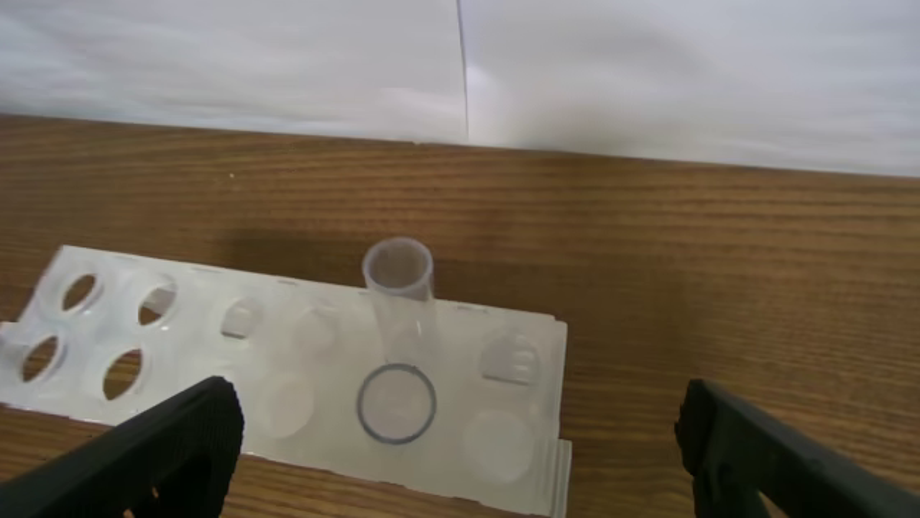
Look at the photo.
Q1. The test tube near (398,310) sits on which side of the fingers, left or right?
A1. Pretty sure it's left.

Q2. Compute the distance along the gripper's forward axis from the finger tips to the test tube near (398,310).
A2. Approx. 0.046 meters.

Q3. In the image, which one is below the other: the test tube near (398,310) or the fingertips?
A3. In the image, the fingertips are below the test tube near (398,310).

